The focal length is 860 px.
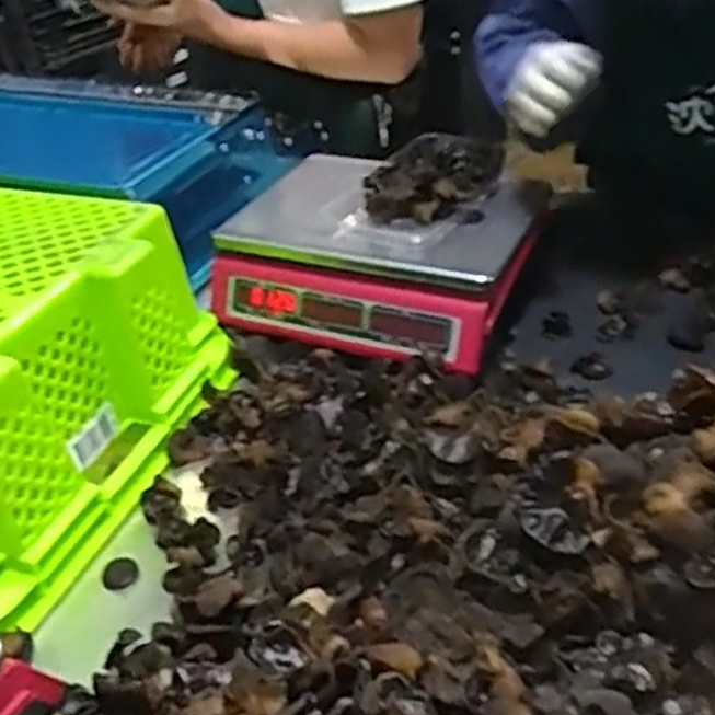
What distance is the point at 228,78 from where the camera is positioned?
4.124 ft

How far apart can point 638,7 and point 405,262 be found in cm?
37.0

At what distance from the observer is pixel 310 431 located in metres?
0.721

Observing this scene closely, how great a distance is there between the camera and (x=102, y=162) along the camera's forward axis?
1.118 meters

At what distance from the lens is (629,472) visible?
486 millimetres

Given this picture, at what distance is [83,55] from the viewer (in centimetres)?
155.1

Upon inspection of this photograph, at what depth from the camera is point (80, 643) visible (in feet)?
2.086

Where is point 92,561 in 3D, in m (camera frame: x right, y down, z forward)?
(-0.200, 0.154, 0.656)

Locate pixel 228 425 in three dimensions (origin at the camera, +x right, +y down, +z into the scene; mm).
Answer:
(-112, 59, 748)

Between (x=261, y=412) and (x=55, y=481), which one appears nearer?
(x=55, y=481)

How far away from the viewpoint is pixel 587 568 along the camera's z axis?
47.7 centimetres

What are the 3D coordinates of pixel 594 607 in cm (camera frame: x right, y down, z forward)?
(12.7, 13.4, 46.1)

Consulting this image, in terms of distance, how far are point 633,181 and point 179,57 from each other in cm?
68.4

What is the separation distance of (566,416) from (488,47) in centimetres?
68.6

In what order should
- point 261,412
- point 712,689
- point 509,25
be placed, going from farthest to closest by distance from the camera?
point 509,25
point 261,412
point 712,689

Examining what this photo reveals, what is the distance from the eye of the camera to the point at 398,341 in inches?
32.15

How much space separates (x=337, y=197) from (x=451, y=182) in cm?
12.6

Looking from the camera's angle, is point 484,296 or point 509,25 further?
point 509,25

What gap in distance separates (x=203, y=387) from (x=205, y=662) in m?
0.295

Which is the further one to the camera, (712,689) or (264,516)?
(264,516)

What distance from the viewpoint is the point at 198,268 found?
1013mm

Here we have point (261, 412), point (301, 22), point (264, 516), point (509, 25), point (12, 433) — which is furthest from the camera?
point (301, 22)

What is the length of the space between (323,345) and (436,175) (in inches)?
7.89
